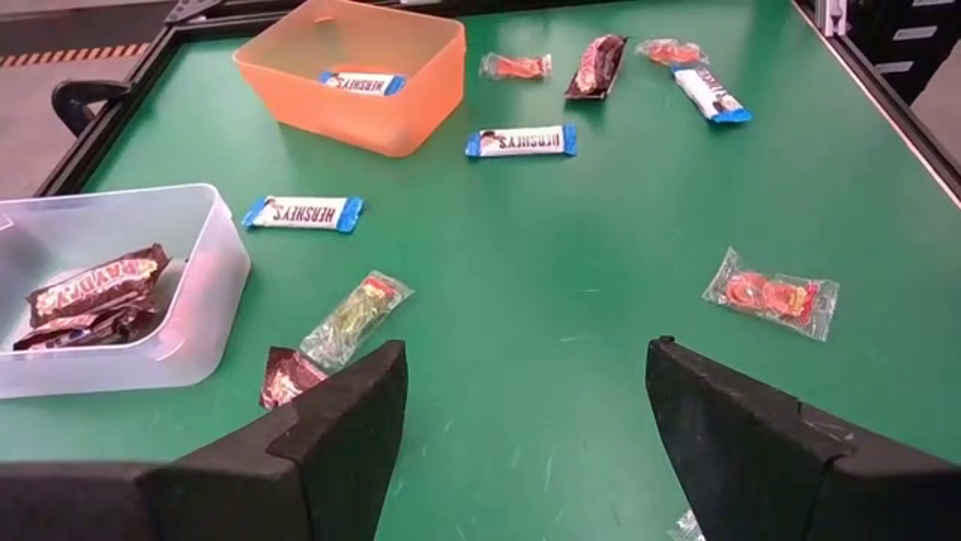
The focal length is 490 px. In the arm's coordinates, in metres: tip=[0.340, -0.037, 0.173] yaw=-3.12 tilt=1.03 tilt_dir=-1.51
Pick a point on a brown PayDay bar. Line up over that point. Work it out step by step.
Brown PayDay bar: pixel (117, 280)
Going straight down, the gripper lands at: (531, 529)
Offset right in the picture ≈ -0.281 m
Offset up in the picture ≈ 0.155 m
Picture right, in the arm's axes = (cos(yaw), sin(yaw)) = (cos(-3.12), sin(-3.12)) = (-1.000, -0.022)
Picture up, in the arm's axes = (-sin(yaw), cos(yaw)) = (0.022, -1.000)
Move = offset right * picture right + offset up * picture up = -0.281 * (-1.000, -0.022) + 0.155 * (0.022, -1.000) = (0.284, -0.149) m
New position = tip + move = (0.340, -0.037) + (0.284, -0.149) = (0.624, -0.186) m
Distance to move = sqrt(0.284^2 + (-0.149)^2) = 0.321 m
Lined up already (within 0.02 m)? 0.321 >= 0.02, so no
